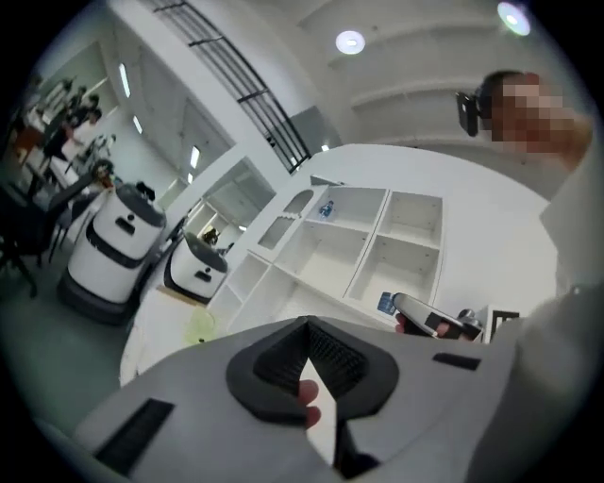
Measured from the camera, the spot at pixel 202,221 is 4.95 m away.
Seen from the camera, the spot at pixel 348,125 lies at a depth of 3.12 m.
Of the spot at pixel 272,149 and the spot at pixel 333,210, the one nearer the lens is the spot at pixel 333,210.
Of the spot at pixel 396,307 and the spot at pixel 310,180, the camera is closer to the spot at pixel 396,307.
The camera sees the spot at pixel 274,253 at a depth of 0.75 m.
